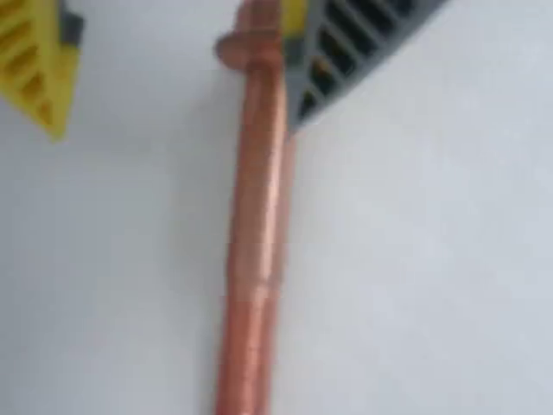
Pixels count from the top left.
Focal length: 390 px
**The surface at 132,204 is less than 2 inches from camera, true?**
Nope

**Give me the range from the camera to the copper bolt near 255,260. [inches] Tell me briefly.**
About 5 inches from the camera.

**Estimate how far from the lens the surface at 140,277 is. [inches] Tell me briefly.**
It's 6 inches away.

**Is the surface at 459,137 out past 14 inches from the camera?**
Nope

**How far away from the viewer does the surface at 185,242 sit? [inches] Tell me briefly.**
Somewhere near 6 inches.

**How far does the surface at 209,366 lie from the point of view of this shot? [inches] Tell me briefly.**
6 inches, roughly.

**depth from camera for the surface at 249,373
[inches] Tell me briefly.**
About 5 inches.

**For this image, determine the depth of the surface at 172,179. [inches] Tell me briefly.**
Around 5 inches.

